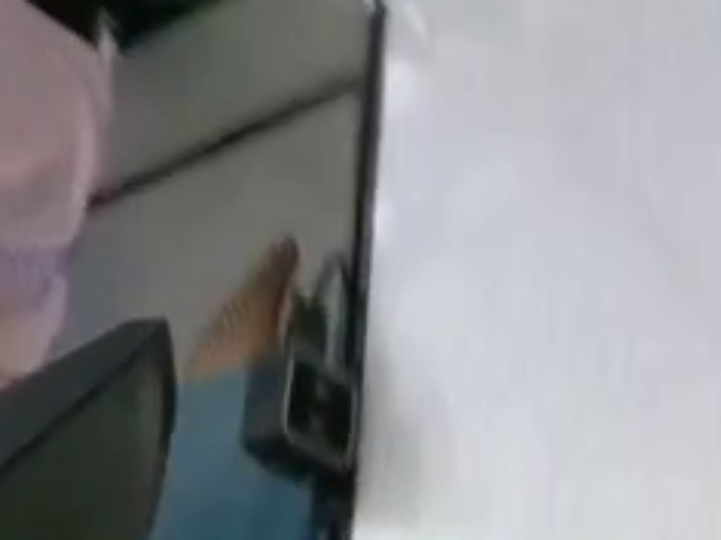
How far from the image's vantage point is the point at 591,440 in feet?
1.30

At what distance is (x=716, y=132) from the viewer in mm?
433

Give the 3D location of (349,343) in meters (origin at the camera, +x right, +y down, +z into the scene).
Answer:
(-0.005, 0.036, 0.500)

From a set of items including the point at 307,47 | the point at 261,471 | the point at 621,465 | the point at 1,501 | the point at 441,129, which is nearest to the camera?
the point at 1,501

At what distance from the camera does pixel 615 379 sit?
40.2cm

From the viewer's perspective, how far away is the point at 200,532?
508 mm

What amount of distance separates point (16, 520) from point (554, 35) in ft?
1.64

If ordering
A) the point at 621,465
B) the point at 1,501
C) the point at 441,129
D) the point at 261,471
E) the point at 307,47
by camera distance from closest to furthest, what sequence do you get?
1. the point at 1,501
2. the point at 621,465
3. the point at 261,471
4. the point at 441,129
5. the point at 307,47

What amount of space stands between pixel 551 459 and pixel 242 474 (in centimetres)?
17.2

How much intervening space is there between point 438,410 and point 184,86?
7.055 ft

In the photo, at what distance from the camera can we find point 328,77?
0.66 m

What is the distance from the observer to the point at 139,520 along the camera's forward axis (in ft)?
0.32

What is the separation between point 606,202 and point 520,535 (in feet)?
0.51

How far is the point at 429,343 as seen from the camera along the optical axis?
18.61 inches

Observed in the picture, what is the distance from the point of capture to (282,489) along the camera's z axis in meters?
0.48

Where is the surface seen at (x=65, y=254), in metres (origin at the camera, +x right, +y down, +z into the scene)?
(-0.696, -0.039, 2.389)

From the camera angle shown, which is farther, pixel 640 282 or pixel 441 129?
pixel 441 129

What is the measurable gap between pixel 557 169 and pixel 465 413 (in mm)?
130

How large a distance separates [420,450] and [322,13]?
370mm

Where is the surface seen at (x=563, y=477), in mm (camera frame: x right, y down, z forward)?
(81, 81, 394)

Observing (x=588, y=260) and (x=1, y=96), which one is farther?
(x=1, y=96)

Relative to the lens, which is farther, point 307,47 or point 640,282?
point 307,47

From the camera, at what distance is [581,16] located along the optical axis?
0.53m
